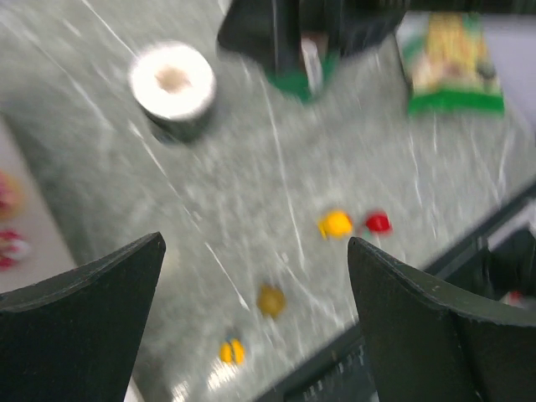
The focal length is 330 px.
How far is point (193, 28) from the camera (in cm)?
54.0
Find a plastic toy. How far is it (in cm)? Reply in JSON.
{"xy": [336, 225], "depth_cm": 45.5}
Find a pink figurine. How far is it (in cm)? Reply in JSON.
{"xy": [13, 246], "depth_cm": 35.4}
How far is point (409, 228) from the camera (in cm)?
52.5
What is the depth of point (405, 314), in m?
0.085
